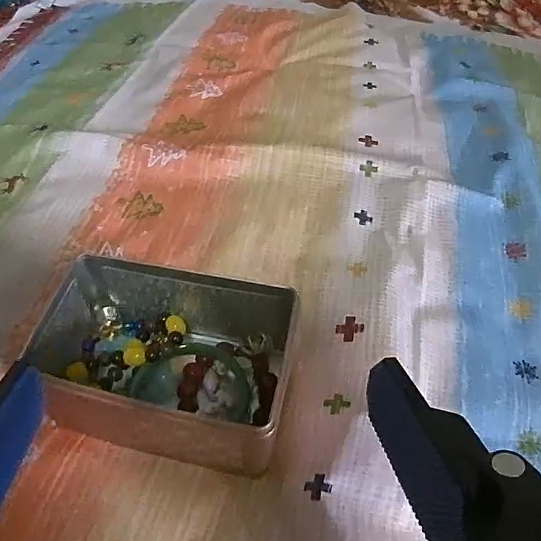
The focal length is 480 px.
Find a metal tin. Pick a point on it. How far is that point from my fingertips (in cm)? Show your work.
Where the fingertips would meet: at (216, 379), depth ≈ 12.9 cm
Metal tin: at (220, 307), depth ≈ 29.7 cm
Ahead = object depth - fingertip depth = 29.7 - 12.9 = 16.8 cm
Right of the fingertips ≈ 0.4 cm
Down from the fingertips ≈ 0.2 cm
Straight-line distance = √(ahead² + right² + down²) = √(16.8² + 0.4² + 0.2²) = 16.8 cm
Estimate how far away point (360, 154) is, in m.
0.423
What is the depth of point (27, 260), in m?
0.370
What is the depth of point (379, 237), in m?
0.372
